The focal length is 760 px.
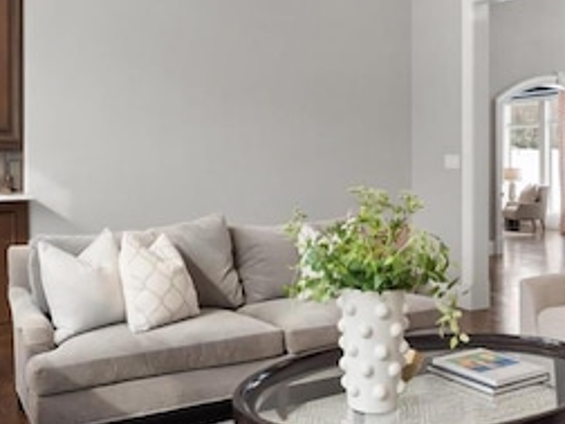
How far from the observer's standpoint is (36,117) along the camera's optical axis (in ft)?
15.5

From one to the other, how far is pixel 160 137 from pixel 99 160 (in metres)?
0.45

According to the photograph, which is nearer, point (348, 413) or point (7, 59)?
point (348, 413)

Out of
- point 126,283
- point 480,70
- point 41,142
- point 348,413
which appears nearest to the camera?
point 348,413

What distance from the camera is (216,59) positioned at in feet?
17.6

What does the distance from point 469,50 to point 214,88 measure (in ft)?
6.37

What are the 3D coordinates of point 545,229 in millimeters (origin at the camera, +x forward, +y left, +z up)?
(12267, -4288, -280)

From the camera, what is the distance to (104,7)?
4.90 meters

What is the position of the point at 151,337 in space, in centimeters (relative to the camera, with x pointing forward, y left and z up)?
(315, 53, -51)

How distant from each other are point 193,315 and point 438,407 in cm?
148

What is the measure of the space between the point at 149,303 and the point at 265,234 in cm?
91

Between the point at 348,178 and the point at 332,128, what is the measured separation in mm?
415

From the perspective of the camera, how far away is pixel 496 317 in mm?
5475

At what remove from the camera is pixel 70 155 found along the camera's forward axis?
4847mm

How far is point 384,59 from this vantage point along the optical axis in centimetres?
612

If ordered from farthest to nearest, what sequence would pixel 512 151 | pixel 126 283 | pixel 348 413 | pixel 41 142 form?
1. pixel 512 151
2. pixel 41 142
3. pixel 126 283
4. pixel 348 413

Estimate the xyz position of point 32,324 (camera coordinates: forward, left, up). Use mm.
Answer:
(3067, 984, -437)

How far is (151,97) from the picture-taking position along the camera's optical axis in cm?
512

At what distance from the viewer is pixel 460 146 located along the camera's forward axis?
5.79 meters

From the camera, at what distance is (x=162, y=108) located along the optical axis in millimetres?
5162

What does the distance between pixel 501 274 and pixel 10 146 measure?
15.9 feet

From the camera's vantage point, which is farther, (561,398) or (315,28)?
(315,28)

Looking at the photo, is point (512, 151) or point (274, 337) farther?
point (512, 151)
